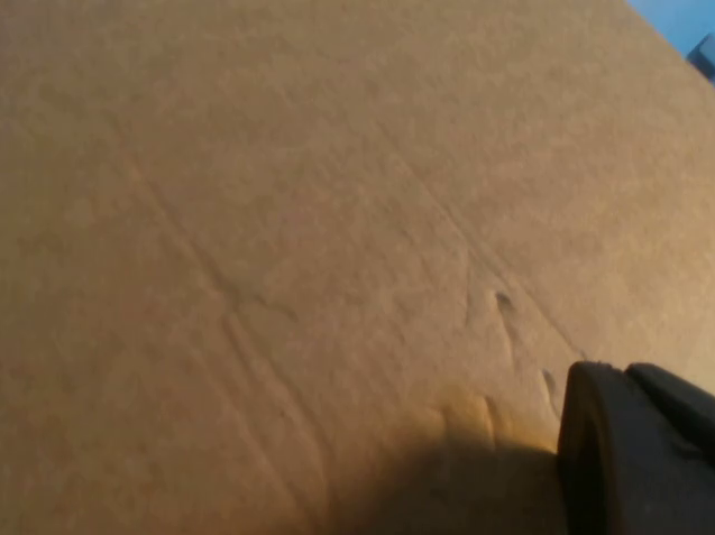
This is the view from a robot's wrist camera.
Need depth of point 186,22 from the camera.
A) 15.9 cm
B) 2.6 cm
C) 4.8 cm
D) 8.7 cm
A
Along the viewing direction, how far away is point 363,55?
A) 17.2 cm
B) 71.6 cm
C) 35.1 cm
A
How far is point 418,501 from me, looking through this camera?
A) 23.6 cm
B) 34.5 cm
C) 11.1 cm
D) 16.2 cm
C
Are the camera and point 291,427 separated by more than 20 cm?
A) No
B) Yes
A
